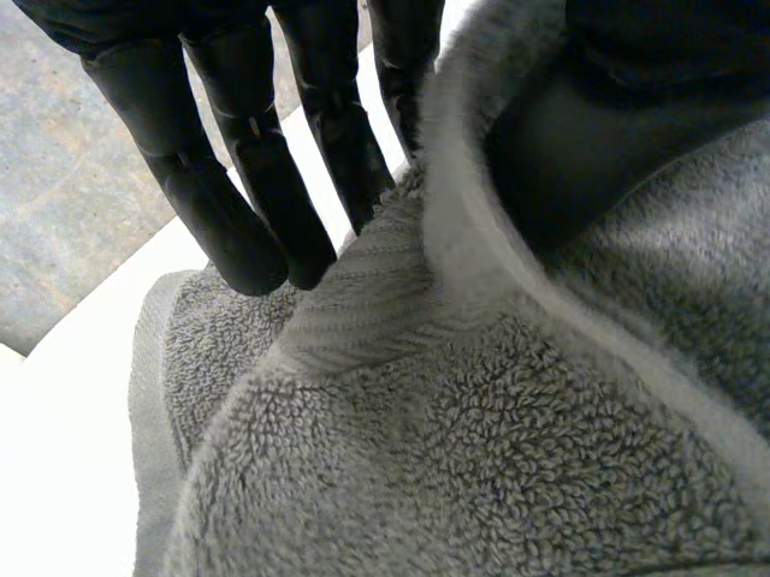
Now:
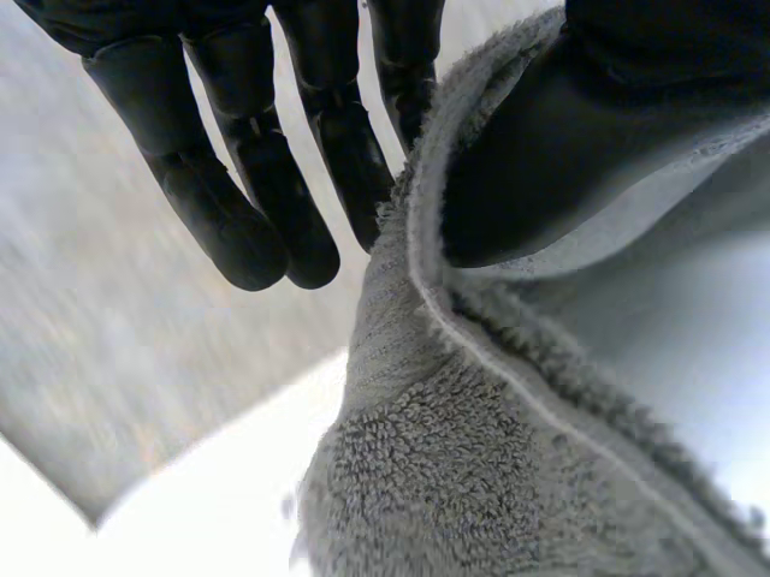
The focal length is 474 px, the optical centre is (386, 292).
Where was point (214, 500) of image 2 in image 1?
[102, 311]
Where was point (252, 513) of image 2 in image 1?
[123, 308]
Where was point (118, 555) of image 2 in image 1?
[38, 365]
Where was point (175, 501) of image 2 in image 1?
[77, 322]
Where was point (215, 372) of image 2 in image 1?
[92, 215]
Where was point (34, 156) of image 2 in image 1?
out of view
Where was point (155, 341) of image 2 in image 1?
[24, 194]
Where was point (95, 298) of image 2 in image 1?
out of view
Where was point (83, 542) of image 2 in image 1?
[14, 366]
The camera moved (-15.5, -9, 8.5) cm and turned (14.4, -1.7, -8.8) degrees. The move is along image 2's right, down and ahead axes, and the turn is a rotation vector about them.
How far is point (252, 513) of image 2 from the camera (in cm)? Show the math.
In image 1: (123, 308)
Lens distortion: small
Without the rotation = (123, 308) rotated by (-14.4, 1.7, 8.8) degrees = (125, 388)
Disparity in x = 125 − 252 = -127 px
Pixels from centre = 125 − 386 = -261 px
Depth = (focal length × move right − pixels from centre × move ahead) / disparity = (474 × (-15.5) − (-261) × 8.5) / (-127) = (-7347 − (-2218.5)) / (-127) = -5128.5 / (-127) = 40.4 cm
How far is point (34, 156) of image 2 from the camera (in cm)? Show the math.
In image 1: out of view, so can't triangulate
Estimated depth ≈ 43.9 cm
